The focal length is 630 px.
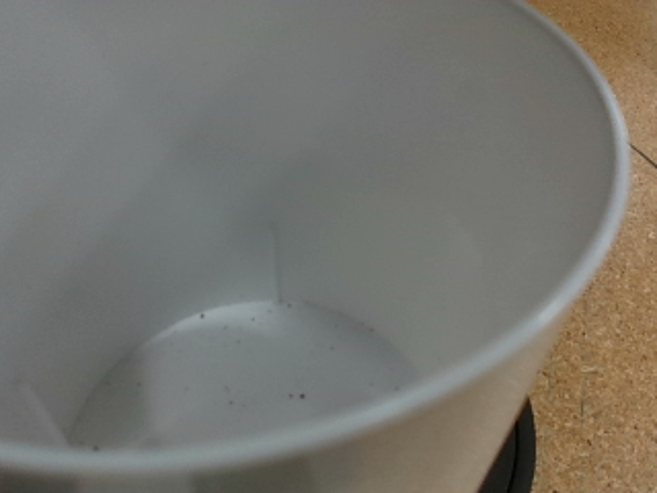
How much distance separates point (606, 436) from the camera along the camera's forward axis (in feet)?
0.654

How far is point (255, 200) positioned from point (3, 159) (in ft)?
0.194

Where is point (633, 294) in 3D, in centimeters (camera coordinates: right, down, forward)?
(11.4, 1.9, 24.4)

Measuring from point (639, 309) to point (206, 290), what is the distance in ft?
0.536

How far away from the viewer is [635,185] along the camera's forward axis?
0.295 metres

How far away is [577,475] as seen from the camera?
18.9 cm

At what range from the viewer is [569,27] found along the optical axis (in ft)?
1.351

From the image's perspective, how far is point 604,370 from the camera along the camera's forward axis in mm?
218

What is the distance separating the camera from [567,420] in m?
0.203

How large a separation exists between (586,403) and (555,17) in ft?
0.992

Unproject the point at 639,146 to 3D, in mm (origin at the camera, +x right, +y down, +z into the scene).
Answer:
(151, -50, 319)

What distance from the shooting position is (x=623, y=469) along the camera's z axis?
192mm

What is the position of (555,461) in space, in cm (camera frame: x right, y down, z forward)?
(6.6, 6.5, 19.2)

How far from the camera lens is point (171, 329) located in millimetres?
176

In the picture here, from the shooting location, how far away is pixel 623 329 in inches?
9.11
